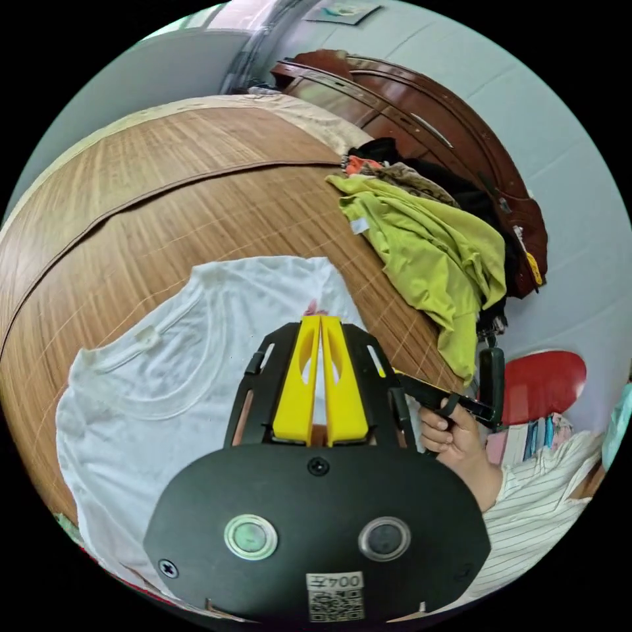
Find the depth of the spot at <189, 192>.
272 millimeters.
Find the depth of the spot at <269, 179>.
381 millimeters.
Find the depth of the spot at <225, 416>.
198 millimeters.
Find the depth of the spot at <161, 343>.
184 millimeters.
Find the depth of the spot at <476, 241>.
409 millimeters.
Find the depth of the spot at <257, 183>.
360 millimeters.
Find the depth of the spot at <388, 257>.
409 millimeters.
need distance the spot at <257, 183> to the spot at <388, 257>
362 millimeters.
